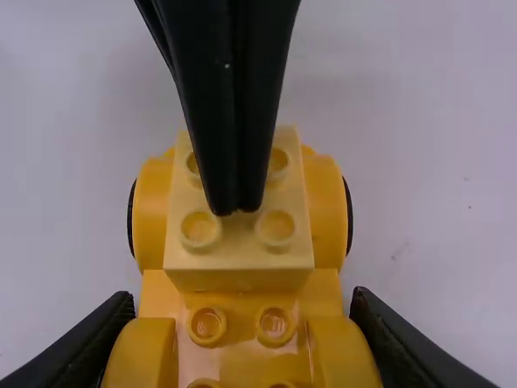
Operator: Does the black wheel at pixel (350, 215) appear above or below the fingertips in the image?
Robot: Above
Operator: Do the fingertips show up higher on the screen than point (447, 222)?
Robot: No
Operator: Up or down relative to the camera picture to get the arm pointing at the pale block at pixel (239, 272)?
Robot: Up
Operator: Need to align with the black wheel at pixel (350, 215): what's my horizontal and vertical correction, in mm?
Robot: 30 mm right, 24 mm up
